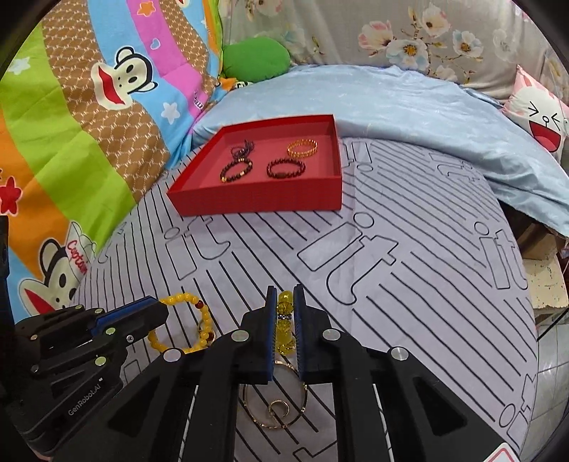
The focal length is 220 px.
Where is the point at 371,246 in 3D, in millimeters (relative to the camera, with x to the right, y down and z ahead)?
(94, 7, 228)

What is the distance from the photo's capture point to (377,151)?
1.153 ft

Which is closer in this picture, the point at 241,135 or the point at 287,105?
the point at 241,135

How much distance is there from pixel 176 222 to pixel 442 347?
37.5cm

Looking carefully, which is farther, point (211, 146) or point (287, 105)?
point (287, 105)

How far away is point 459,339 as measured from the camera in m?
0.141

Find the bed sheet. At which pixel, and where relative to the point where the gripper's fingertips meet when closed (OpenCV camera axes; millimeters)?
(409, 249), offset (136, -26, 87)

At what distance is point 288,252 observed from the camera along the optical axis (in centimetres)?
24.0

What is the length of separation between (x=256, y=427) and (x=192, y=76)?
78.5cm

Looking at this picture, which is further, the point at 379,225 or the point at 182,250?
the point at 182,250

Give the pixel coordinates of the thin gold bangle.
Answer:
[276,395]

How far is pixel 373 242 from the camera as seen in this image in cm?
23.1

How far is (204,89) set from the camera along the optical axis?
556mm

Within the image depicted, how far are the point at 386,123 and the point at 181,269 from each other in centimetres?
44.4

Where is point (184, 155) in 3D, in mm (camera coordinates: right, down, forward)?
(-264, -218, 504)

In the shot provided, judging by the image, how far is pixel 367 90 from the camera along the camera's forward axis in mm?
542

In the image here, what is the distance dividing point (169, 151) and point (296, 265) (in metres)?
0.438

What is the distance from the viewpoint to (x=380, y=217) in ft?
0.827

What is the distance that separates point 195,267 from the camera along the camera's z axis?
248 millimetres
